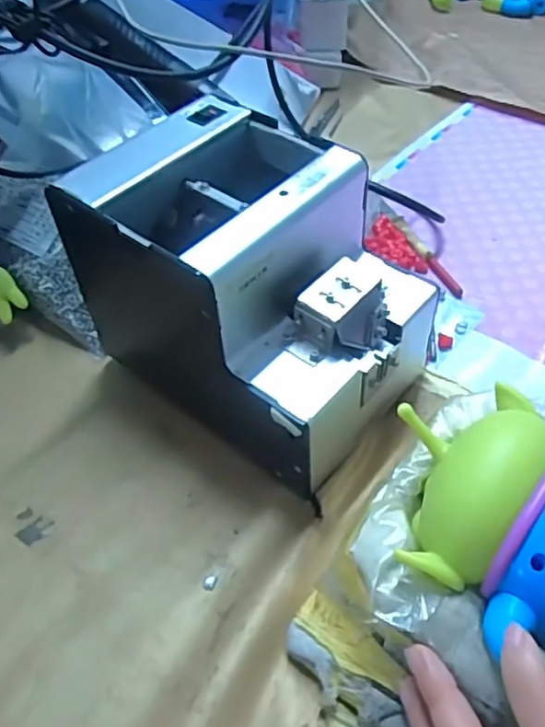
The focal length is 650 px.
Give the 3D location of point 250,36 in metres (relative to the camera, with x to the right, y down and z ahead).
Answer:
(-0.021, -0.312, 0.605)

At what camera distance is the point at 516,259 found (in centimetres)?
50.1

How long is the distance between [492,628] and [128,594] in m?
0.19

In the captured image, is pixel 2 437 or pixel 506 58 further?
pixel 506 58

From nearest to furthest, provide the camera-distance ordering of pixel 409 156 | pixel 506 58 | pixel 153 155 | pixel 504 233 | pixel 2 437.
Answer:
pixel 153 155 < pixel 2 437 < pixel 504 233 < pixel 409 156 < pixel 506 58

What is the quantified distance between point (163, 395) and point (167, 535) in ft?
0.31

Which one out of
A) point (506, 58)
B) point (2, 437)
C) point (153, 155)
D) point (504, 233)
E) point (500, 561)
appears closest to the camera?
point (500, 561)

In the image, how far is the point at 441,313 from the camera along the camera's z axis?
46.1cm

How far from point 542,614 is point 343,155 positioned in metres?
0.24

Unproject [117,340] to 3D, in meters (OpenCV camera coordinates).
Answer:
(-0.105, -0.016, 0.447)

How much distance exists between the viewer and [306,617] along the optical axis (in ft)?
1.07

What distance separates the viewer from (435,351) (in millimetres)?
440

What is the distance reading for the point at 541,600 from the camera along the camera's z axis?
26.8 cm

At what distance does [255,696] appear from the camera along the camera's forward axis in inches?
12.14

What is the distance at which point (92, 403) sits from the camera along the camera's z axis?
44.0 cm

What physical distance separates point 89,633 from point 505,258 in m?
0.39

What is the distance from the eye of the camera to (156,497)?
1.272ft

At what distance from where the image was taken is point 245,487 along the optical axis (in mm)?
384

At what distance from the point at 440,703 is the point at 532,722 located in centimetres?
4.0

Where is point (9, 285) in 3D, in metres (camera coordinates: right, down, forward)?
(-0.189, -0.057, 0.474)

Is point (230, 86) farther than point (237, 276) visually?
Yes

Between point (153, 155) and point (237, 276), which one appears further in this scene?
point (153, 155)

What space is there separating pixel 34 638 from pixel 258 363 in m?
0.18
